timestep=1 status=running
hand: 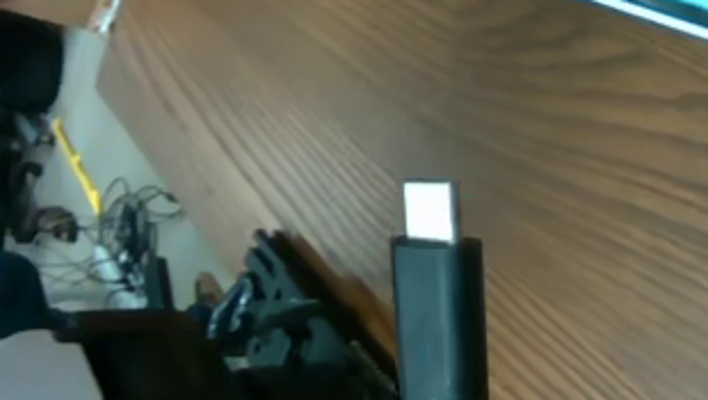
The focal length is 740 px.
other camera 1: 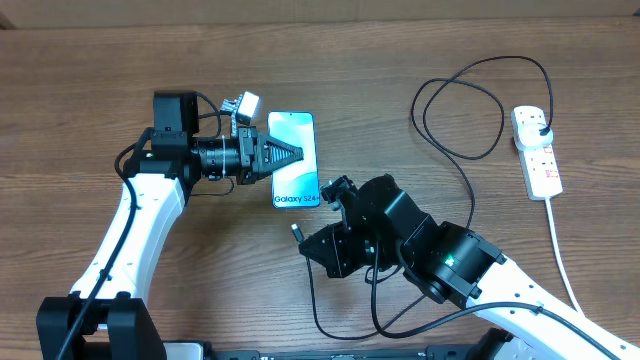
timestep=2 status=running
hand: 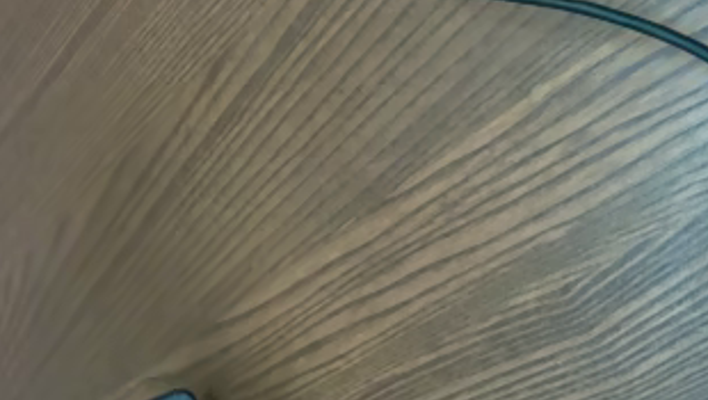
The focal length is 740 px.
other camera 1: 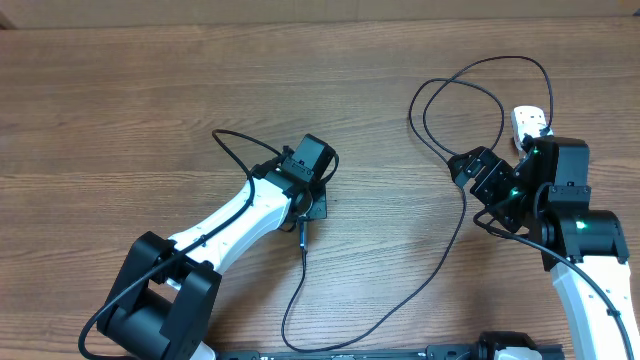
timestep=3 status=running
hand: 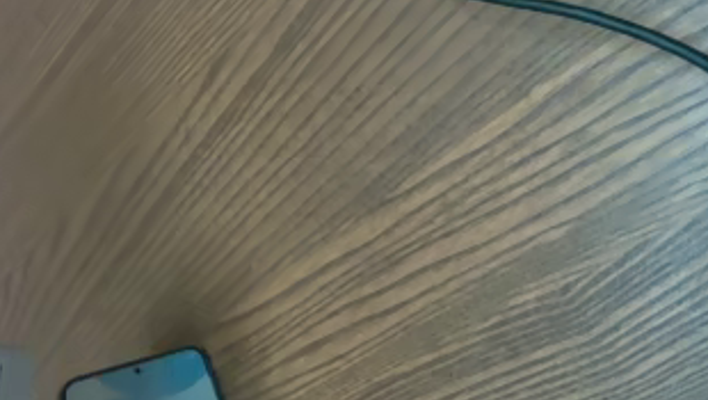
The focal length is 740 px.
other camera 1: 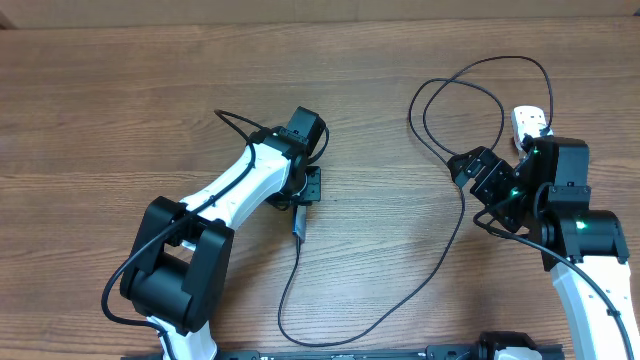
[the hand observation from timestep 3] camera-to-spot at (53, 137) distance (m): 0.51
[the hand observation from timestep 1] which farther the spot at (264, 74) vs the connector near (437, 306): spot at (264, 74)
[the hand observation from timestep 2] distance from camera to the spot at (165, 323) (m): 0.44
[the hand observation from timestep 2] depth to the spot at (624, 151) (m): 0.26
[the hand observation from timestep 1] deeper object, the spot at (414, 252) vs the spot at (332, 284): spot at (332, 284)
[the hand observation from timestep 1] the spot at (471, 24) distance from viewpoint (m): 0.39
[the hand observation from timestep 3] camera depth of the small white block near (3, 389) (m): 0.34
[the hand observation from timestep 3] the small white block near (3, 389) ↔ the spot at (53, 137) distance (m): 0.21
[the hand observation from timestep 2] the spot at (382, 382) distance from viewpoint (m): 0.34
